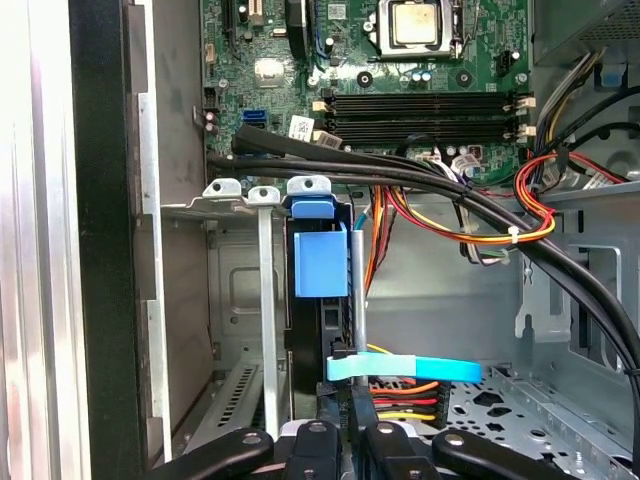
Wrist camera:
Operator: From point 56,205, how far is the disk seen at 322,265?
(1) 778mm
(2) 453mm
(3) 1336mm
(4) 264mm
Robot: 4
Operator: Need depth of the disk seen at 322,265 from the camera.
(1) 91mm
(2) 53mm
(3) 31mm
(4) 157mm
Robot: 4
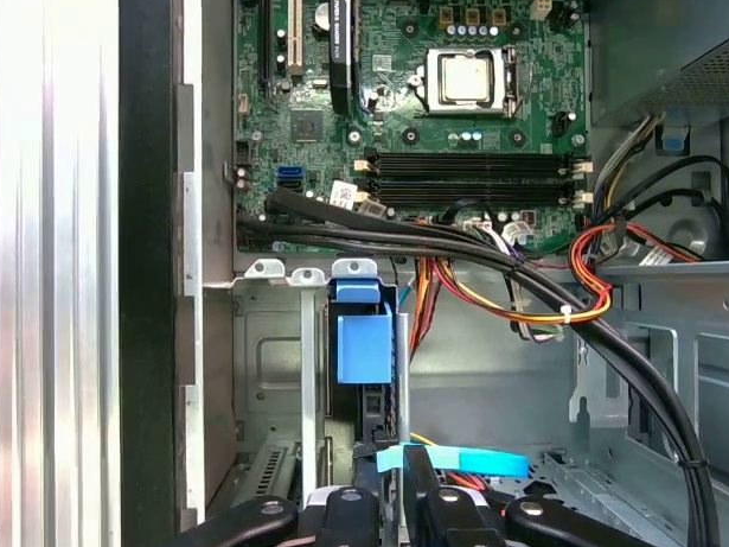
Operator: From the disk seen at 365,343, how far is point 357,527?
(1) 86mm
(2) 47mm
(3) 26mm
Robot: 1
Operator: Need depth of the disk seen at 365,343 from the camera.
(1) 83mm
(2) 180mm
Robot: 2
